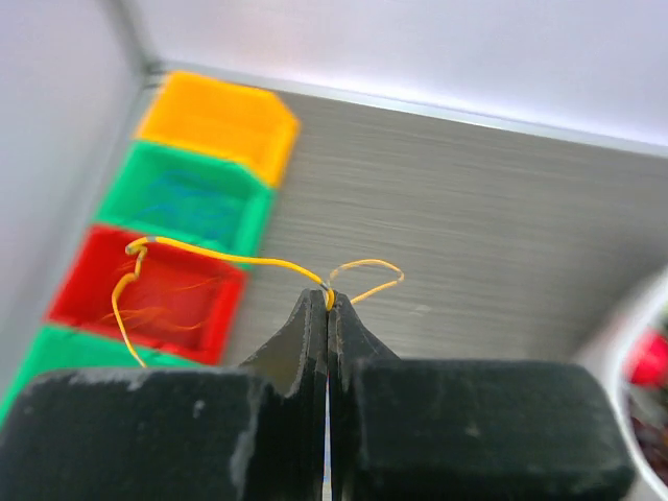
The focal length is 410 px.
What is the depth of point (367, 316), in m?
0.543
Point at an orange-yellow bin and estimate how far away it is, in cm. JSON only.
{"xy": [212, 117], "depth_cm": 60.1}
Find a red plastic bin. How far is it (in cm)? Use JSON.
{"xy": [180, 308], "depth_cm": 51.6}
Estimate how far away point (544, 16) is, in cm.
53.4
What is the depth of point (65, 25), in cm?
51.7
